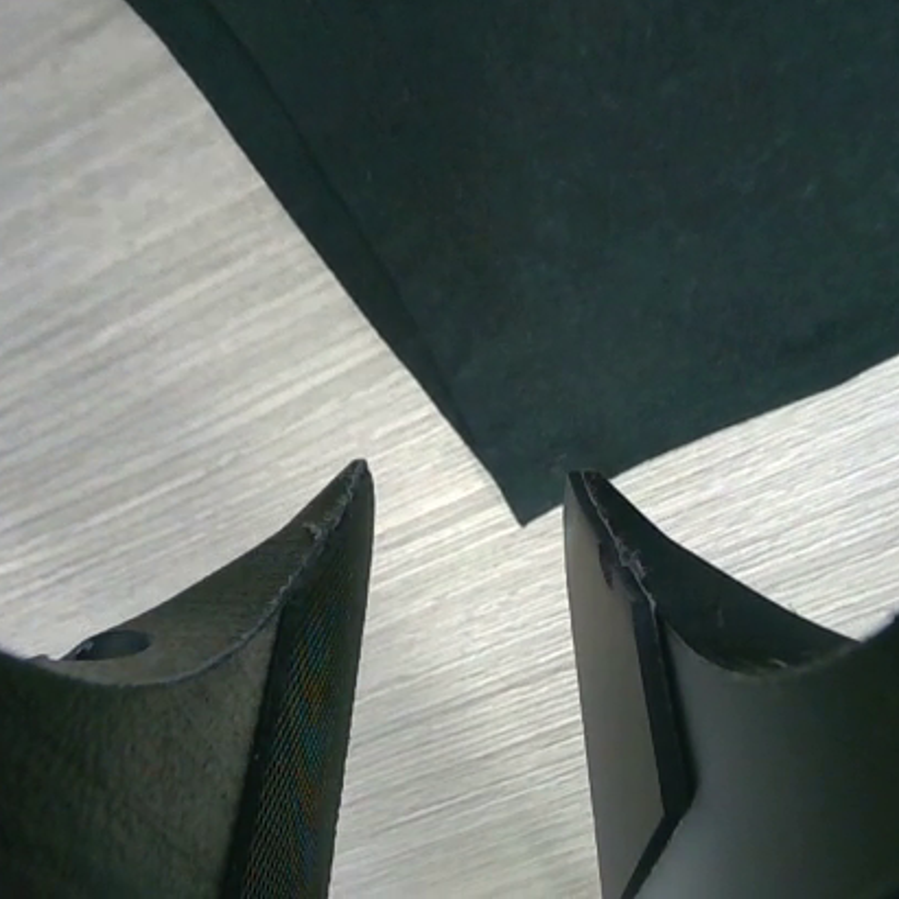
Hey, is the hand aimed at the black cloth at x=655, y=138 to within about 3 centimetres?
No.
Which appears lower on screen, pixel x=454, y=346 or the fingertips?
The fingertips.
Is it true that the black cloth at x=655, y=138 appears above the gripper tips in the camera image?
Yes.
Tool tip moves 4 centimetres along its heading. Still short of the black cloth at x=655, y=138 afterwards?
Yes.
